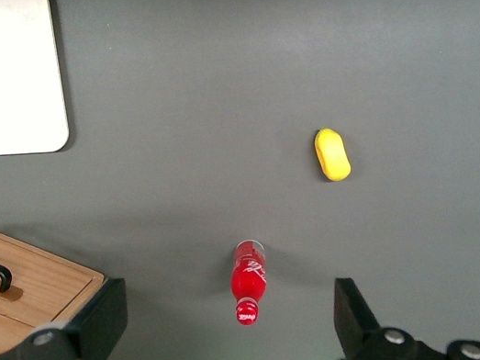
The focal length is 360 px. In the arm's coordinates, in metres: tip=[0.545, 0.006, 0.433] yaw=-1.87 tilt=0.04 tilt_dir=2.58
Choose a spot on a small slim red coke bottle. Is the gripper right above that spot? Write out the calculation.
Small slim red coke bottle: pixel (249, 280)
Going straight down, the gripper lands at: (246, 151)
Gap right in the image ≈ 0.003 m
Gap up in the image ≈ -0.170 m
Image right, in the arm's axes = (cos(yaw), sin(yaw)) = (cos(-1.87), sin(-1.87)) = (-0.295, -0.956)
Image up, in the arm's axes = (-sin(yaw), cos(yaw)) = (0.956, -0.295)
Move = gap right × image right + gap up × image up = 0.003 × (-0.295, -0.956) + (-0.170) × (0.956, -0.295) = (-0.163, 0.047) m
Target = tip + move = (0.545, 0.006) + (-0.163, 0.047) = (0.382, 0.053) m
Length of the move = √((-0.163)² + 0.047²) = 0.170 m
Lined up (within 0.02 m)? 0.170 ≥ 0.02, so no
